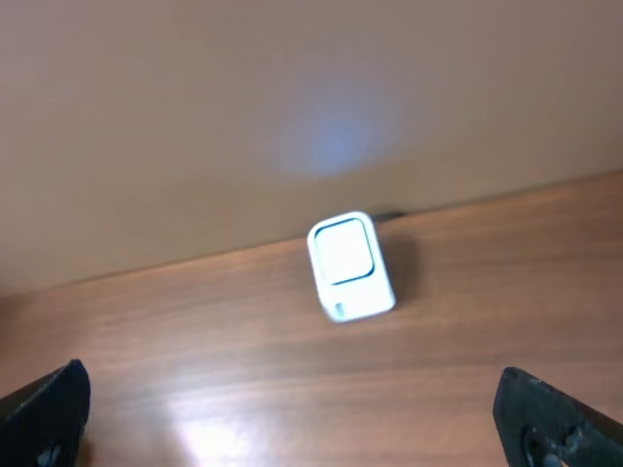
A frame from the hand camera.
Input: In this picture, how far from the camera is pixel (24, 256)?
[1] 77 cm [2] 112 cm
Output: 1
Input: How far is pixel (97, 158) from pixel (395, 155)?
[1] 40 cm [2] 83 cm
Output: 1
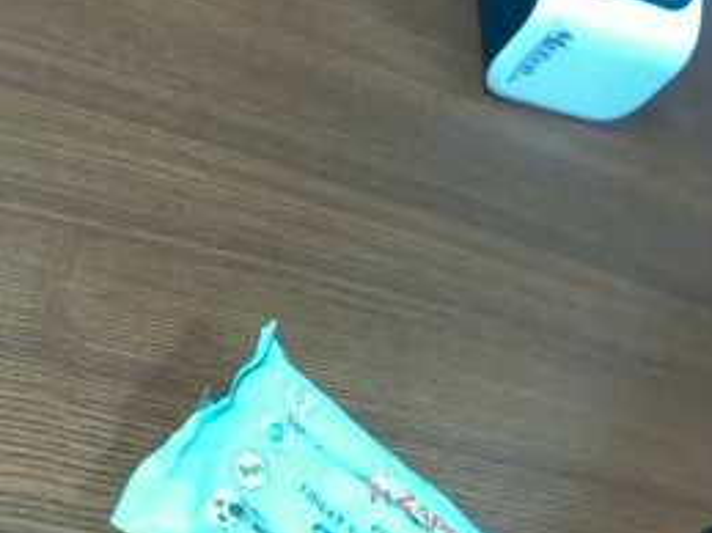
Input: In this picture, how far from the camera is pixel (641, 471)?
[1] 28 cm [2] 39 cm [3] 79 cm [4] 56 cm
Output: 2
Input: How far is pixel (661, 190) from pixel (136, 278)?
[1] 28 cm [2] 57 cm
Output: 1
